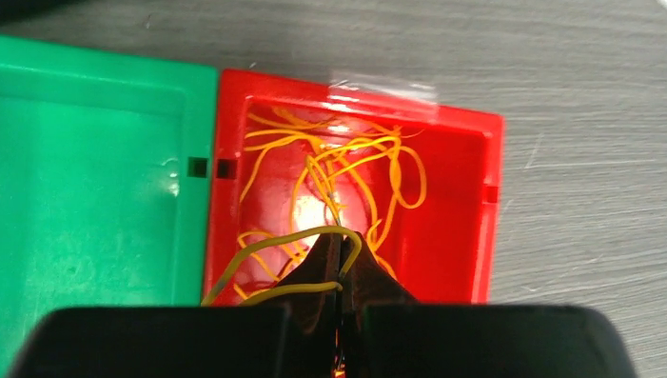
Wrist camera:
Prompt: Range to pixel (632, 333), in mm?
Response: 310 millimeters.

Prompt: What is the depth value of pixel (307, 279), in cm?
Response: I'd say 9.7 centimeters.

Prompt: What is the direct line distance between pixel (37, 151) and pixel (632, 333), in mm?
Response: Around 409 millimeters.

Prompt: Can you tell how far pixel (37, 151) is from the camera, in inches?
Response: Maybe 7.6 inches.

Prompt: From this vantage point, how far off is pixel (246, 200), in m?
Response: I'd say 0.218 meters.

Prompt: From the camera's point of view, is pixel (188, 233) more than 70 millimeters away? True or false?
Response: True

